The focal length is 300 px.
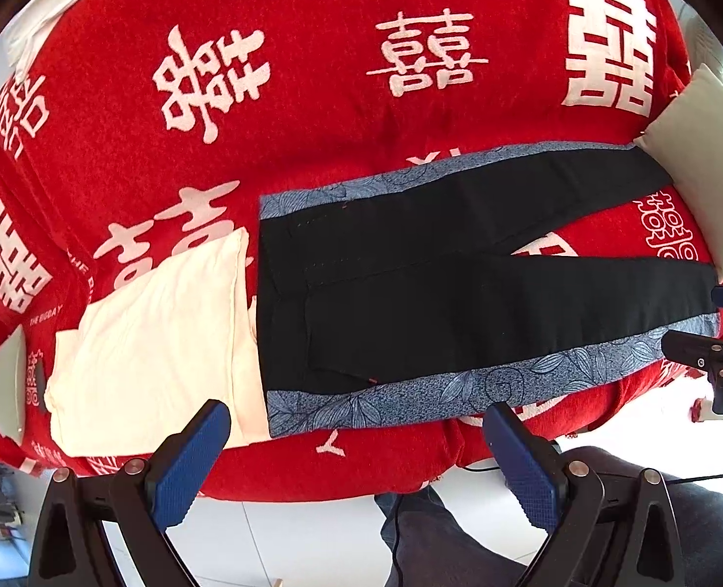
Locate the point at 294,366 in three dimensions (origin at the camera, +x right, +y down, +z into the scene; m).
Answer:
(-0.082, 0.089, 0.358)

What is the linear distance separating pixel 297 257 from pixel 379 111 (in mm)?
270

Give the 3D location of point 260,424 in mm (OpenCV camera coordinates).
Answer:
(-127, 163, 340)

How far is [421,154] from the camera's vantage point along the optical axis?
1.621 ft

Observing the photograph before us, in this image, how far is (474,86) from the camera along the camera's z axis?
1.272 feet

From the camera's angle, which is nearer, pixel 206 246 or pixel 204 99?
pixel 204 99

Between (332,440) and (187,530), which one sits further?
(187,530)

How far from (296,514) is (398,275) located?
31.32 inches

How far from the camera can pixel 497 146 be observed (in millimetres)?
466

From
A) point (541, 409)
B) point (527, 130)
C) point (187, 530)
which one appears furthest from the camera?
point (187, 530)

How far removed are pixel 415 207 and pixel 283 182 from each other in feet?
0.792

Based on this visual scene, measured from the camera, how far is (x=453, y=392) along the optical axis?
13.00 inches

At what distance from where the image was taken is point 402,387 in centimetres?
33.4

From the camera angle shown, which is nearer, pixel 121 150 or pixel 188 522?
pixel 121 150

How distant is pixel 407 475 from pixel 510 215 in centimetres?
38.7

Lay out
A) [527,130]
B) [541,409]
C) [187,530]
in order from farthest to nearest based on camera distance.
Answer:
[187,530], [527,130], [541,409]

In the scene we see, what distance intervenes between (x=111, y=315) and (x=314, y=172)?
0.494m

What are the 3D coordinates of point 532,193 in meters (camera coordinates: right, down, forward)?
(0.265, -0.160, 0.400)

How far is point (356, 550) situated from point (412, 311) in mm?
800

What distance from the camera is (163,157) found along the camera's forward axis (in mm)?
403

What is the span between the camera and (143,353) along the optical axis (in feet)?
1.343

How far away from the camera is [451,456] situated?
34.1cm

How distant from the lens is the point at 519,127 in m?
0.457
